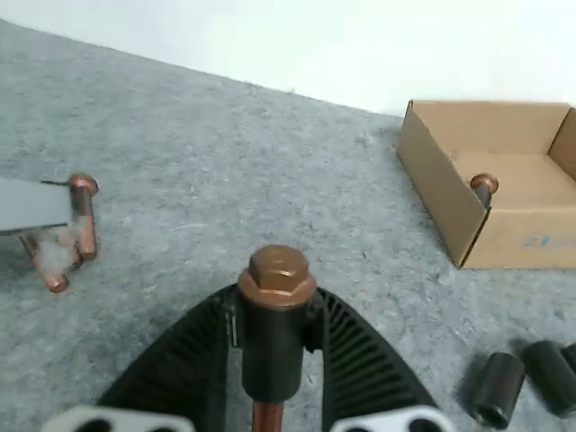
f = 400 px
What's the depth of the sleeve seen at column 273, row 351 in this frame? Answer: About 11.1 cm
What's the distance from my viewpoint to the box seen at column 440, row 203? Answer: About 29.5 cm
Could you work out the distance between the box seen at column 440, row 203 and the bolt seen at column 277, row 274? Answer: About 22.1 cm
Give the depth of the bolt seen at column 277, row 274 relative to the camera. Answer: About 10.5 cm
